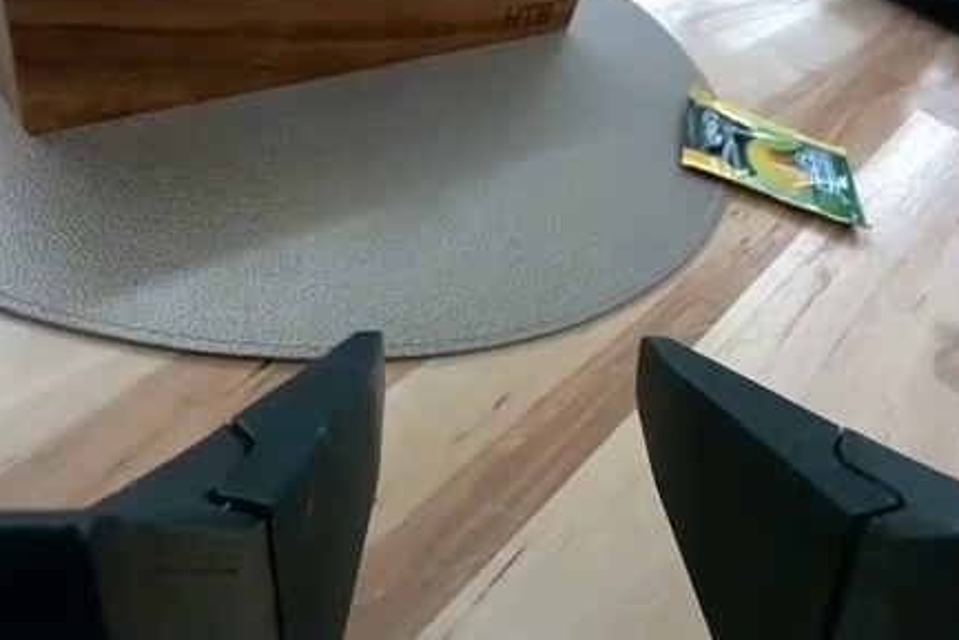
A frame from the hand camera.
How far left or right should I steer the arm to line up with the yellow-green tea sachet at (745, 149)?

Estimate: 10.5 cm to the right.

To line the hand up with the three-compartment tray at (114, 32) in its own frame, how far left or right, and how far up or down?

You'd move 10.9 cm to the left and 4.4 cm up.

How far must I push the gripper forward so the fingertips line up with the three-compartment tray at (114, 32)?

That'd be 11.4 cm.

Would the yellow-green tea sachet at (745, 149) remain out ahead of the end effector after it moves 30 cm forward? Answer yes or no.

no

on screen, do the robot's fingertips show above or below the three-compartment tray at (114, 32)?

In the picture, the robot's fingertips are below the three-compartment tray at (114, 32).

